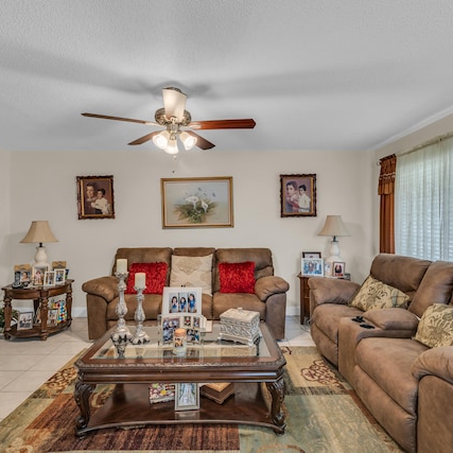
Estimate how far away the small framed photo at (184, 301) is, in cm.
255.1
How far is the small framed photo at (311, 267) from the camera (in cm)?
432.0
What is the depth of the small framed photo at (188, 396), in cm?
216.8
